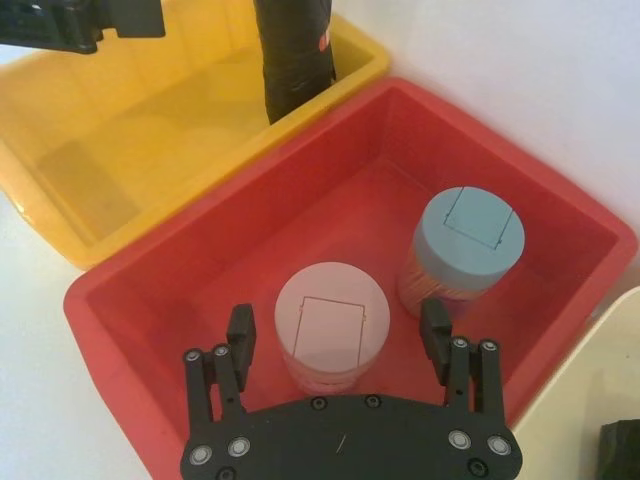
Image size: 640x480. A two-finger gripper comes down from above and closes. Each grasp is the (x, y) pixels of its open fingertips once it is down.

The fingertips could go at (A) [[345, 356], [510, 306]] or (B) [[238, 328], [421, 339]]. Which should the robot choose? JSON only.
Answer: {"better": "B", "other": "finger_hits_object"}

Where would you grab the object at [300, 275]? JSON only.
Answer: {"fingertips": [[257, 328], [402, 341]]}

